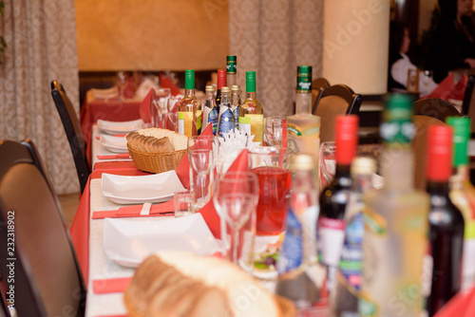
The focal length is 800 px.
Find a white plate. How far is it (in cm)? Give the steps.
Location: (156, 237)
Endpoints: (104, 241), (212, 234)
Size in the image = √((212 − 104)² + (241 − 234)²) = 108 px
Real size ≈ 23.1 cm
Depth = focal length × real size / size in the image = 800 × 23.1 / 108 = 171.1 cm
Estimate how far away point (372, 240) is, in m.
1.224
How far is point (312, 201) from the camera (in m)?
1.360
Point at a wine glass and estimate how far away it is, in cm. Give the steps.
Location: (237, 204)
Endpoints: (235, 263), (237, 172)
Size in the image = √((237 − 235)² + (263 − 172)²) = 91 px
Real size ≈ 17.3 cm
Depth = focal length × real size / size in the image = 800 × 17.3 / 91 = 152.1 cm
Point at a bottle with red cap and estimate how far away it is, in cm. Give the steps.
Location: (337, 198)
Endpoints: (328, 288), (349, 115)
Size in the image = √((349 − 328)² + (288 − 115)²) = 174 px
Real size ≈ 29.7 cm
Depth = focal length × real size / size in the image = 800 × 29.7 / 174 = 136.6 cm
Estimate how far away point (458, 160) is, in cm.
130.7
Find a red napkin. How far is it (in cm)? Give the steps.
Location: (210, 205)
Endpoints: (208, 227), (245, 149)
Size in the image = √((245 − 208)² + (227 − 149)²) = 86 px
Real size ≈ 19.0 cm
Depth = focal length × real size / size in the image = 800 × 19.0 / 86 = 176.7 cm
